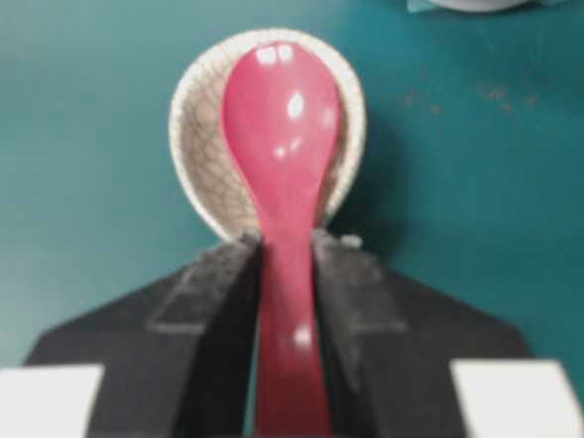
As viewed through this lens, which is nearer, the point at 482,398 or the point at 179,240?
the point at 482,398

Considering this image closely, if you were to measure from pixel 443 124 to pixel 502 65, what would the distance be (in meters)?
0.04

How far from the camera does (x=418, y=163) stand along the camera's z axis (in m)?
0.23

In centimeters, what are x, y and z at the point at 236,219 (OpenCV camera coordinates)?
(-1.7, 0.0, 19.9)

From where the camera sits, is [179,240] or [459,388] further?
[179,240]

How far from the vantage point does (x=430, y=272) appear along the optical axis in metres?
0.20

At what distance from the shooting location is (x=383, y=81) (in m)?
0.25

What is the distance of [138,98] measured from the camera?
0.833 ft

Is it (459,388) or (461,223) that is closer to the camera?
(459,388)

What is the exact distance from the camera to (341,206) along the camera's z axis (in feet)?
0.72

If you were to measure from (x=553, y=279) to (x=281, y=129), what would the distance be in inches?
3.76

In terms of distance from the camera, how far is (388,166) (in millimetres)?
226

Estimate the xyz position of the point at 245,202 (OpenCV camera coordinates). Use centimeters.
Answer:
(-1.5, -0.5, 20.6)

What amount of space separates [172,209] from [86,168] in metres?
0.04

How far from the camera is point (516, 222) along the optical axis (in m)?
0.21

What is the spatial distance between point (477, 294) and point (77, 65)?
183 mm

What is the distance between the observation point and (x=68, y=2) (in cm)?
29.0
